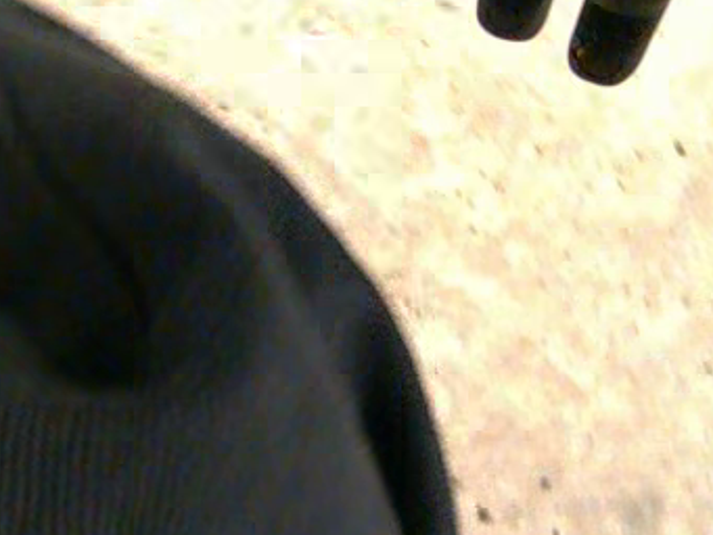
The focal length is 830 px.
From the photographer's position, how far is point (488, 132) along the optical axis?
0.556m

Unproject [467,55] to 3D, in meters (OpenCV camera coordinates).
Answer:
(0.074, -0.144, 0.572)

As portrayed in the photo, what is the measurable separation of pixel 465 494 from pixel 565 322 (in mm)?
121

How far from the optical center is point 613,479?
49.7cm

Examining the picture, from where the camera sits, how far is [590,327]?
1.710ft

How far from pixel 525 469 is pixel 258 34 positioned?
33.8 cm

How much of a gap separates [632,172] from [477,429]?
0.193m

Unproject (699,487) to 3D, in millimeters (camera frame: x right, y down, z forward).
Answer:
(195, 127, 496)

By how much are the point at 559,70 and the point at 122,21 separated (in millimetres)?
307

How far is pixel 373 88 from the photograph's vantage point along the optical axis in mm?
566

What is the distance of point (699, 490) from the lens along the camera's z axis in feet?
1.625

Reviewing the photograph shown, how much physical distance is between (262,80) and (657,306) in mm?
294

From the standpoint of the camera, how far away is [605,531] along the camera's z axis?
489 mm

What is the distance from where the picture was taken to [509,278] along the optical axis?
0.530 metres

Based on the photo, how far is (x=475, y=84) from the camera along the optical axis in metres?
0.565

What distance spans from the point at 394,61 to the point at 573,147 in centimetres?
13.2

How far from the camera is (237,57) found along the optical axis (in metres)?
0.572

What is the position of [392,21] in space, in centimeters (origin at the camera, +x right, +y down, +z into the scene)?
(2.4, -17.1, 57.9)
